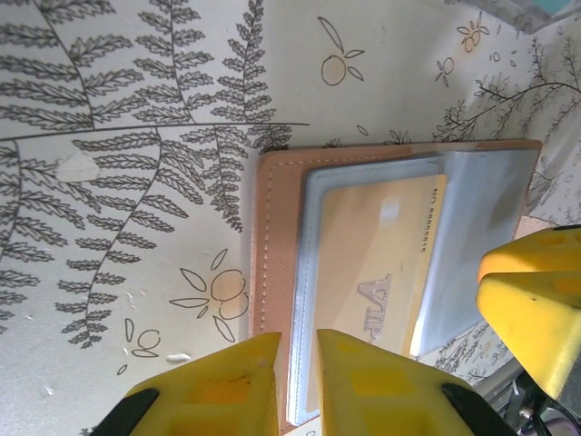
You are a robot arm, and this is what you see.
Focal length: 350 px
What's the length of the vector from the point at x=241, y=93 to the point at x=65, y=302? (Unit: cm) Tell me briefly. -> 6.2 centimeters
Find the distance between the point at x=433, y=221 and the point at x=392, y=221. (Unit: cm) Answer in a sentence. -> I'd say 2.6 centimeters.
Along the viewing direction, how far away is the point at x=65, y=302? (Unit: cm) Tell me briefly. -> 7.8 centimeters, roughly.
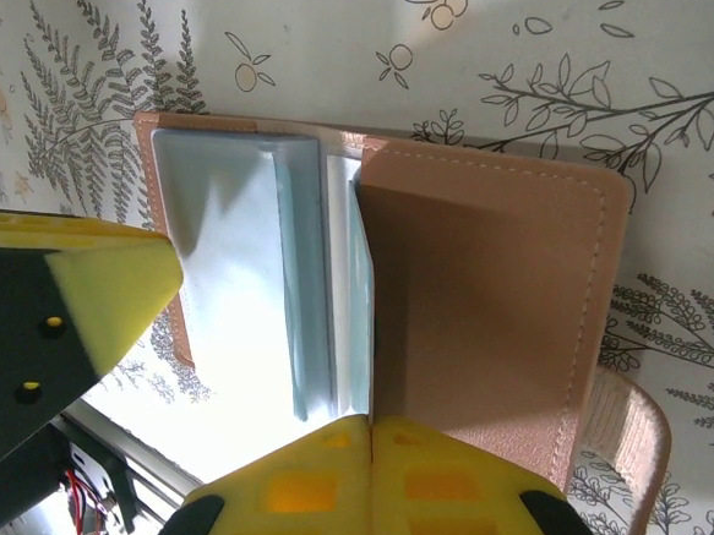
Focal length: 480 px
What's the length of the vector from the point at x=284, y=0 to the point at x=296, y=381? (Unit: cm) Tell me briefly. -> 10.5 centimeters
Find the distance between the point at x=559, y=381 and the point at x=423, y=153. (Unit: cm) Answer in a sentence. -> I'd say 5.7 centimeters.
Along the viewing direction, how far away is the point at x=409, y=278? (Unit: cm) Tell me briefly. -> 11.4 centimeters, roughly.
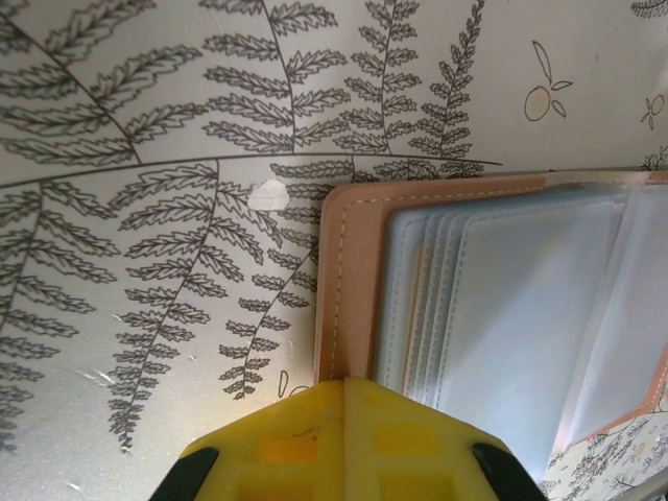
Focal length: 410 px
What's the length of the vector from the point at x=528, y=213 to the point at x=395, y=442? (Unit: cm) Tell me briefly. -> 5.9 centimeters
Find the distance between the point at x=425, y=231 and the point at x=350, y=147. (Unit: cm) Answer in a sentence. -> I'd say 2.3 centimeters.
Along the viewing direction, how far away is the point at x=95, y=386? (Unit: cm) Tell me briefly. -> 7.0 centimeters, roughly.
